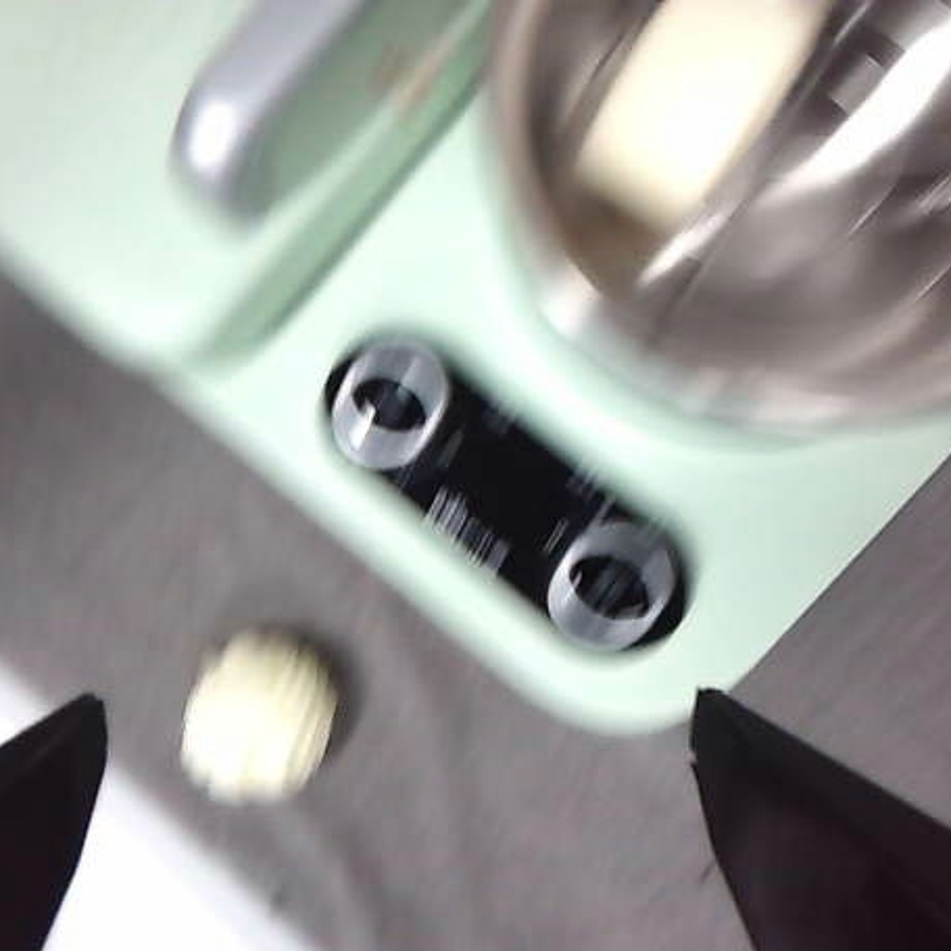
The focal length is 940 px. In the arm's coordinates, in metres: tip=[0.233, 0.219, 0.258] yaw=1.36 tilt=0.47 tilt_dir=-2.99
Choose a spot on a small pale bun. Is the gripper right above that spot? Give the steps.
Small pale bun: pixel (259, 716)
Spot straight below the gripper: (496, 629)
Offset right in the image: about -0.087 m
Offset up in the image: about -0.035 m
Image right, in the arm's axes = (cos(yaw), sin(yaw)) = (cos(1.36), sin(1.36)) = (0.209, 0.978)
Image up, in the arm's axes = (-sin(yaw), cos(yaw)) = (-0.978, 0.209)
Move = offset right * image right + offset up * image up = -0.087 * (0.209, 0.978) + (-0.035) * (-0.978, 0.209) = (0.016, -0.092) m
Target = tip + move = (0.233, 0.219) + (0.016, -0.092) = (0.249, 0.127) m
Distance to move = sqrt(0.016^2 + (-0.092)^2) = 0.093 m
Lined up (within 0.02 m)? 0.093 >= 0.02, so no
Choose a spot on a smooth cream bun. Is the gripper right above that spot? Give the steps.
Smooth cream bun: pixel (695, 94)
Spot straight below the gripper: (496, 629)
Offset right in the image: about 0.051 m
Offset up in the image: about 0.135 m
Image right, in the arm's axes = (cos(yaw), sin(yaw)) = (cos(1.36), sin(1.36)) = (0.209, 0.978)
Image up, in the arm's axes = (-sin(yaw), cos(yaw)) = (-0.978, 0.209)
Move = offset right * image right + offset up * image up = 0.051 * (0.209, 0.978) + 0.135 * (-0.978, 0.209) = (-0.121, 0.078) m
Target = tip + move = (0.233, 0.219) + (-0.121, 0.078) = (0.112, 0.297) m
Distance to move = sqrt((-0.121)^2 + 0.078^2) = 0.144 m
Lined up (within 0.02 m)? 0.144 >= 0.02, so no
